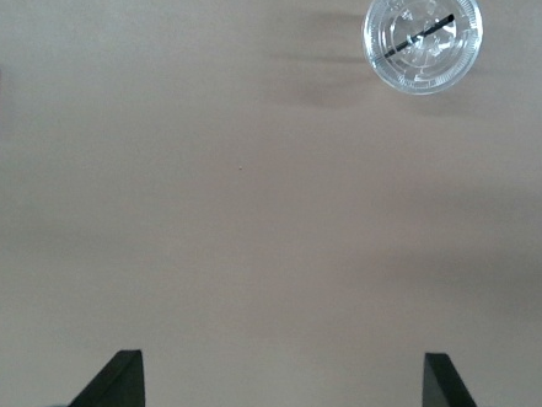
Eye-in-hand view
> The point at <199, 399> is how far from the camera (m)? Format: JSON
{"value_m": 0.647}
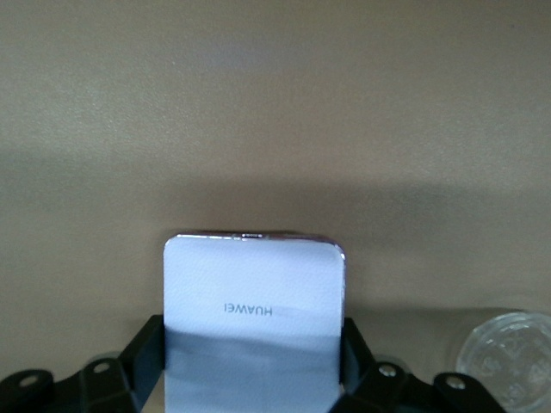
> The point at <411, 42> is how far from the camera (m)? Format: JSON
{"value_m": 0.149}
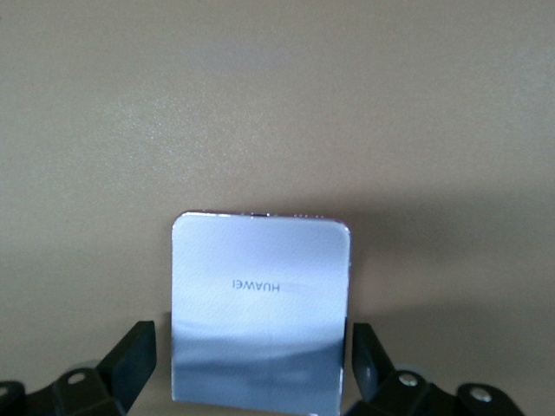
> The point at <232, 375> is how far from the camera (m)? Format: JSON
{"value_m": 0.144}
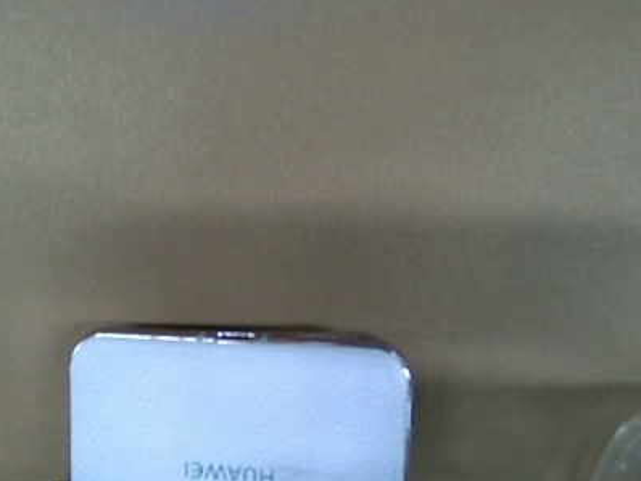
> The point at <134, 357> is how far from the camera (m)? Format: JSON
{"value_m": 0.135}
